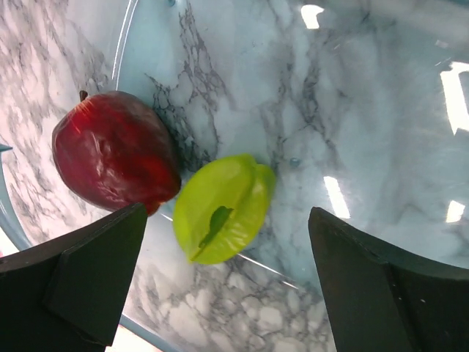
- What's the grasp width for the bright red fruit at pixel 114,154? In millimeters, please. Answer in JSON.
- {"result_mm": 81}
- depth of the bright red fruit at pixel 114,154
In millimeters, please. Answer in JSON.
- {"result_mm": 165}
